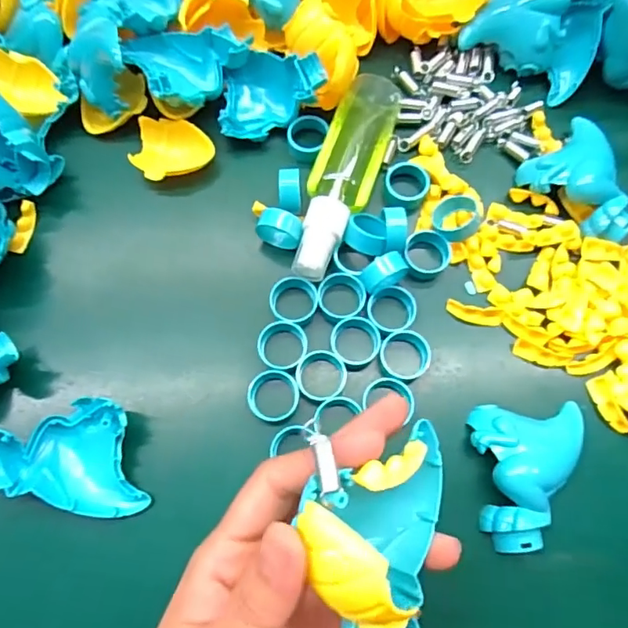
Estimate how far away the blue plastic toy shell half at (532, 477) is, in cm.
25.0
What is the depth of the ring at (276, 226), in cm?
28.4
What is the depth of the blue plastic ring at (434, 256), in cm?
28.4
